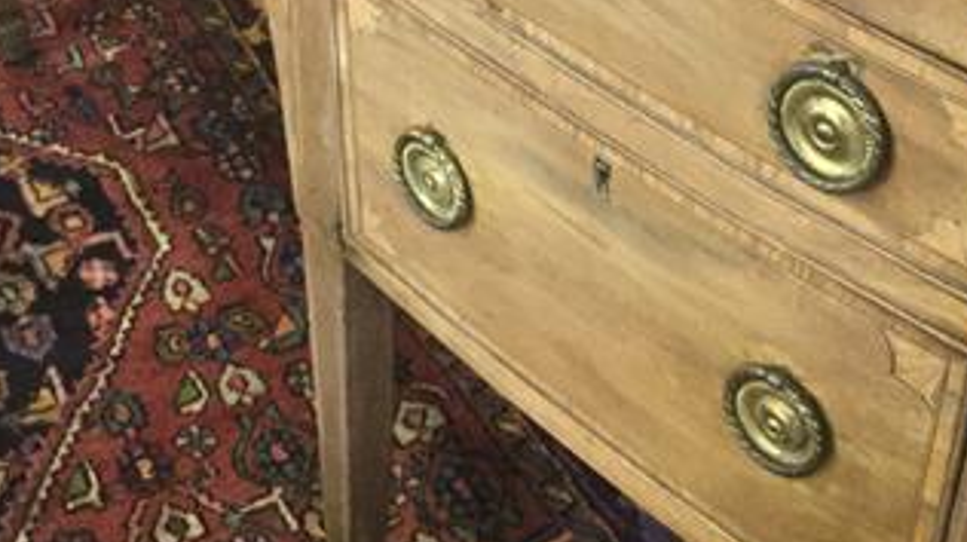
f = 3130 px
Input: Does the brass ring drawer handle at (830,127) fit in 0.09 feet of space side to side? Write 1 for yes and 0 for no.
Output: 0
